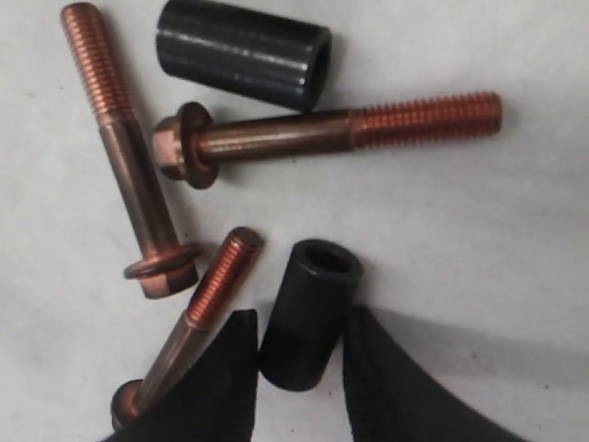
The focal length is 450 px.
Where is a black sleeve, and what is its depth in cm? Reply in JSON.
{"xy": [310, 308], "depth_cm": 10.2}
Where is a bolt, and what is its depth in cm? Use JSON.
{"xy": [208, 299], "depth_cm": 11.5}
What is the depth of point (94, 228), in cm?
13.4
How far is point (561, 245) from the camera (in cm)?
10.2
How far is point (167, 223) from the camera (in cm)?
11.3
